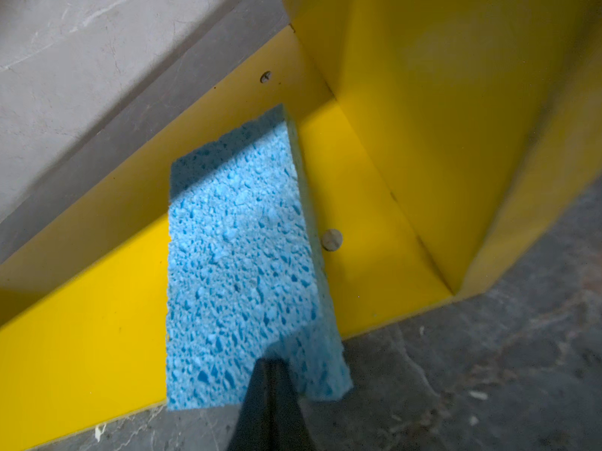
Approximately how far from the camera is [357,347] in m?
0.105

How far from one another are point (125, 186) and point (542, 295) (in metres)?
0.262

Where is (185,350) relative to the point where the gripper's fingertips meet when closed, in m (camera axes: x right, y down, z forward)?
(-0.038, -0.003, 0.005)

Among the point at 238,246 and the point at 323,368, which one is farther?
the point at 238,246

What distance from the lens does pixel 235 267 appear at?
10.6 cm

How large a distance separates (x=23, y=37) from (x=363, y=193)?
1.293ft

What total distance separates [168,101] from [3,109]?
244 millimetres

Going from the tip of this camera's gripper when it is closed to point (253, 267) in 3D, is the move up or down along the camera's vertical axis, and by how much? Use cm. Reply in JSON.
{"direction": "up", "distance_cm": 3.5}

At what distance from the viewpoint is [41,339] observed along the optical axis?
17.8 centimetres

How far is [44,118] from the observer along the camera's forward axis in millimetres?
307

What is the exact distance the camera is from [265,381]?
0.258 feet

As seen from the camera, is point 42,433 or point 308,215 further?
point 42,433

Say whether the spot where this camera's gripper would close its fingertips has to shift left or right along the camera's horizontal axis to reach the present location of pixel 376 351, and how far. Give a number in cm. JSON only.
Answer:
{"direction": "right", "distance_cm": 3.8}

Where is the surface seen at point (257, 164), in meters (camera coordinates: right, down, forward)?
(-0.022, -0.028, 0.122)

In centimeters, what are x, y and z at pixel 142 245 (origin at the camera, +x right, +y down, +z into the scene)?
(-11.0, 1.3, 16.4)

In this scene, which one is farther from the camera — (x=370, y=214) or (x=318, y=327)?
(x=370, y=214)

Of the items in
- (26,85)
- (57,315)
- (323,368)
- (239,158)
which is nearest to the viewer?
(323,368)

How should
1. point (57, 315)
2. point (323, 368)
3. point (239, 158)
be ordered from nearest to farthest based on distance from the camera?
point (323, 368) → point (239, 158) → point (57, 315)

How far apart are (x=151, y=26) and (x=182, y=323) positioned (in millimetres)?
327

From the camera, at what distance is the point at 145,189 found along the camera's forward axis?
0.616 ft

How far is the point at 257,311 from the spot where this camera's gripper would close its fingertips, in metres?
0.022

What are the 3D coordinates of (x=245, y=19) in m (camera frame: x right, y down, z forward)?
(-0.055, -0.187, 0.243)

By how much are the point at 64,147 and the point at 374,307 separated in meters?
0.474

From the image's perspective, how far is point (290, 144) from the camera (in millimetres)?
121

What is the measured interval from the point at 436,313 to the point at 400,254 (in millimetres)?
24

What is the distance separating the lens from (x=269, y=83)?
0.555 feet

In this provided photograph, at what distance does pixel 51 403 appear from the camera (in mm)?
148
